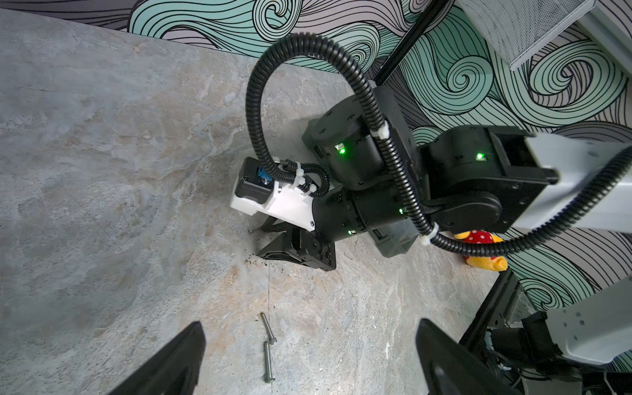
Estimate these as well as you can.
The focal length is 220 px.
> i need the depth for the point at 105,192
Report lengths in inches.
Around 10.3 inches.
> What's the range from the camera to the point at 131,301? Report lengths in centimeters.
Somewhere near 23.0 centimeters.
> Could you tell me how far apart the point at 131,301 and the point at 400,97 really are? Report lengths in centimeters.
Roughly 89.7 centimeters.
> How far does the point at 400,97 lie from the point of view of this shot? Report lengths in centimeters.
Approximately 81.2 centimeters.
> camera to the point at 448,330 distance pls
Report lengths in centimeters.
Estimated at 43.0 centimeters.
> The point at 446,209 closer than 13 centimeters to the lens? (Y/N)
N.
